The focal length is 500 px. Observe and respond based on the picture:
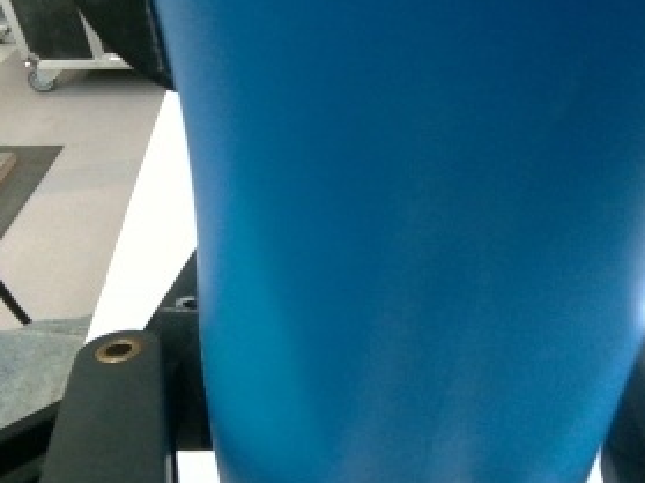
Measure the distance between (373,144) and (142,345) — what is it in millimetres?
53

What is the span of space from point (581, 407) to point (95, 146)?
1761mm

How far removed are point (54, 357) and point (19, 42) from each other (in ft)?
5.941

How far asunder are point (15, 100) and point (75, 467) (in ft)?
7.156

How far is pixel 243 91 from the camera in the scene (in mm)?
42

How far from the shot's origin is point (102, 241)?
4.181 ft

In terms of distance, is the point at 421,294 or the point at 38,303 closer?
the point at 421,294

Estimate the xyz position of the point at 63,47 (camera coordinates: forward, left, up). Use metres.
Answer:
(1.743, 0.913, 0.686)

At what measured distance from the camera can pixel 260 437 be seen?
0.221ft

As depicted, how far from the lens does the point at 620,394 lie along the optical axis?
2.64 inches

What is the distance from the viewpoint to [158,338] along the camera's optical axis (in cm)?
7.9

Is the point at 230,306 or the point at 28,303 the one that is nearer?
the point at 230,306

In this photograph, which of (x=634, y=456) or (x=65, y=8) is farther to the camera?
(x=65, y=8)

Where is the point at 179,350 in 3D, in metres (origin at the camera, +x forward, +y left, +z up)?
(0.082, 0.023, -0.018)

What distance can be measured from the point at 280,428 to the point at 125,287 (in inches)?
9.10

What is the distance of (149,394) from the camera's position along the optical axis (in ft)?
0.217

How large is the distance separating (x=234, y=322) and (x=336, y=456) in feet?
0.070

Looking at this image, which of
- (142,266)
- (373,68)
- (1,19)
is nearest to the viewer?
(373,68)

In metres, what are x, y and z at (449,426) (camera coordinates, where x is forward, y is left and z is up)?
(0.059, -0.015, -0.021)

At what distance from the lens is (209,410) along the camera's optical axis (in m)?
0.078

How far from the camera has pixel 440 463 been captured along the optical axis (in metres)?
0.062

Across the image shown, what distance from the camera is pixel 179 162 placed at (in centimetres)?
36.3

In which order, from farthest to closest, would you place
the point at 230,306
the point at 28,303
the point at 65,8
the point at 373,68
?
the point at 65,8 → the point at 28,303 → the point at 230,306 → the point at 373,68
